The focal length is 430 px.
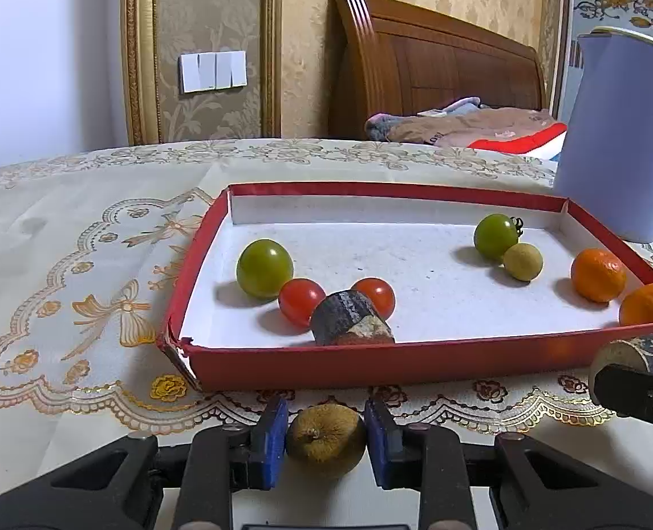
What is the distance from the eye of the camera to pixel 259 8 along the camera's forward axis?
0.92 m

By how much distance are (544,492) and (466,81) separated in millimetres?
1837

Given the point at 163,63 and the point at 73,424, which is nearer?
the point at 73,424

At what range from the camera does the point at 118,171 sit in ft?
1.62

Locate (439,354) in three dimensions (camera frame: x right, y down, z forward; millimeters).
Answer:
(51, 39, 184)

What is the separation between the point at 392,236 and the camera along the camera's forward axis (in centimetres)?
34.1

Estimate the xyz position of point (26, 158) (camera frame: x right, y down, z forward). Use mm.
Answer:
(-637, -245, 730)

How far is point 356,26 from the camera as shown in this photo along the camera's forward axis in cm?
110.7

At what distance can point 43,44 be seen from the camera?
2.178ft

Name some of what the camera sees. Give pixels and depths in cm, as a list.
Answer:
- red tray [387, 365]: 18.5 cm
- tall lilac kettle [627, 137]: 36.2 cm
- dark chunk [351, 319]: 19.1 cm
- embroidered tablecloth [45, 290]: 26.1 cm
- small brown kiwi-like fruit [325, 440]: 12.6 cm
- yellowish ball [522, 262]: 28.1 cm

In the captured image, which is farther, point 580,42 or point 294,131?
point 294,131

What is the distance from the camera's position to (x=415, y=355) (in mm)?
182

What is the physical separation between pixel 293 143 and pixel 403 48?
92.1cm

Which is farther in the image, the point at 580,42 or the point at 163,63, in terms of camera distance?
the point at 163,63

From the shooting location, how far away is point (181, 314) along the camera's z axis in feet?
0.66

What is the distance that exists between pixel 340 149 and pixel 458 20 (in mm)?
1376

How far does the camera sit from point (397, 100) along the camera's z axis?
128.7 cm

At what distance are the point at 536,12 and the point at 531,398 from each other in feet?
9.59
